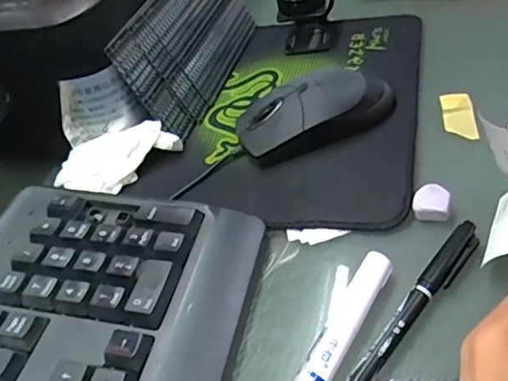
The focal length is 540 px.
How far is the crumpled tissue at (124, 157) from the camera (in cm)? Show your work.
Opposite edges: (56, 187), (175, 134)
True size ~ 9.2 cm
Size in the image = sqrt((175 - 56)**2 + (187 - 134)**2) = 130 px
Depth = focal length * true size / size in the image = 540 * 9.2 / 130 = 38.2 cm
